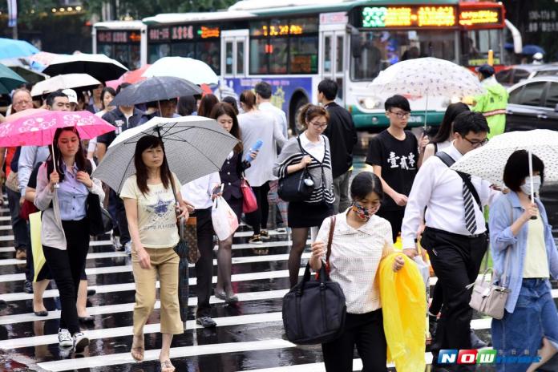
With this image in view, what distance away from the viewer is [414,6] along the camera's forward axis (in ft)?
153

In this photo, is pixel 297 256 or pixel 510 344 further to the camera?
pixel 297 256

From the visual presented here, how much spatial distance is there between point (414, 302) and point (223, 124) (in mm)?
8218

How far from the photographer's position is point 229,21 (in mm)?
56781

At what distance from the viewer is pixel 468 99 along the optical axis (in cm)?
4184

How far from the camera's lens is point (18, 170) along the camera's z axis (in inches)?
880

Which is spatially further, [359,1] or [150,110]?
[359,1]

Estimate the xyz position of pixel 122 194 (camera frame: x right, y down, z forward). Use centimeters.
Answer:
(-113, 6, 1561)

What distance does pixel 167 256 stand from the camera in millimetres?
16156

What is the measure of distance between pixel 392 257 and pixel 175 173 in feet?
15.4

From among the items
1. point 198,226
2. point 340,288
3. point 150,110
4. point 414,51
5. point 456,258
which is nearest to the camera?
point 340,288

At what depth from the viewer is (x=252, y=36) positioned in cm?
5537

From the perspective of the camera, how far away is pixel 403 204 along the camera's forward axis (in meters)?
18.3

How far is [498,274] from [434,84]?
8918 millimetres

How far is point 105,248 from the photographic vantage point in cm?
2833

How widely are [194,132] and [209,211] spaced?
2.46 metres

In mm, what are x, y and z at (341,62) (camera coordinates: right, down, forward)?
(1382, -2721, 47719)

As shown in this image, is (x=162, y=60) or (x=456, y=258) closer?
(x=456, y=258)

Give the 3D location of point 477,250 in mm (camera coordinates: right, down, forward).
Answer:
(1393, 453, 15250)

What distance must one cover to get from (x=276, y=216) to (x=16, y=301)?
9131 millimetres

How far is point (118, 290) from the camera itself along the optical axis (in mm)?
22828

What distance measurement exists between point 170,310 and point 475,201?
2530mm

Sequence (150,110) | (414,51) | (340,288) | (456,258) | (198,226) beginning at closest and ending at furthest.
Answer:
(340,288), (456,258), (198,226), (150,110), (414,51)
